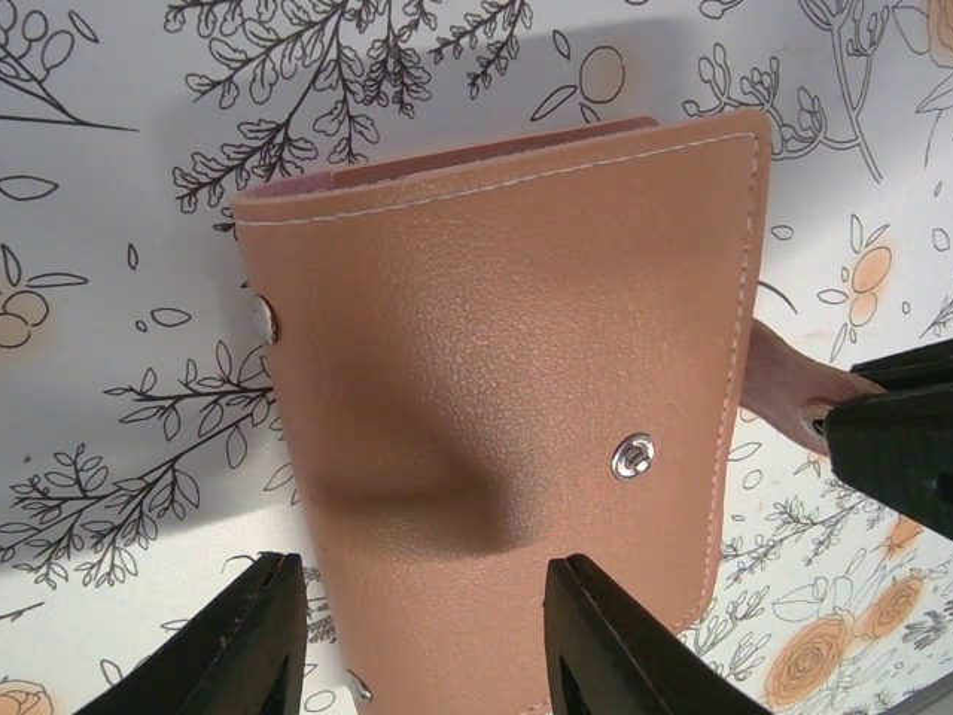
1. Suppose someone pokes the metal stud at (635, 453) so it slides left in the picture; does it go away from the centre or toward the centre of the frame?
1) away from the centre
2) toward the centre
2) toward the centre
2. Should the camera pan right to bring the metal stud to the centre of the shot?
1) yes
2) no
1) yes
